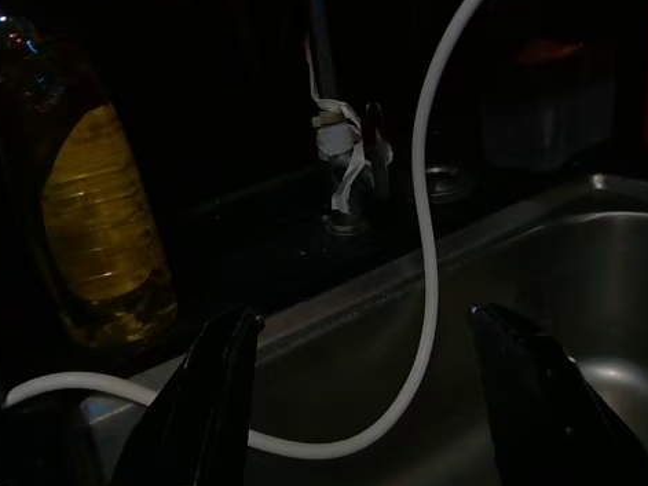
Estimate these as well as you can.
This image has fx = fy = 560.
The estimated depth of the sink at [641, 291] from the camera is twenty inches.
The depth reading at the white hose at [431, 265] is seventeen inches.
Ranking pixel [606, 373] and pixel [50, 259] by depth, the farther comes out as pixel [606, 373].
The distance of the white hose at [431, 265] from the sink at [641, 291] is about eight inches.
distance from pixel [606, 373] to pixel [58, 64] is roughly twenty-one inches
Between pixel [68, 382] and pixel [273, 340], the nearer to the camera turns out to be pixel [68, 382].
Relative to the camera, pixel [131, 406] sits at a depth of fourteen inches.
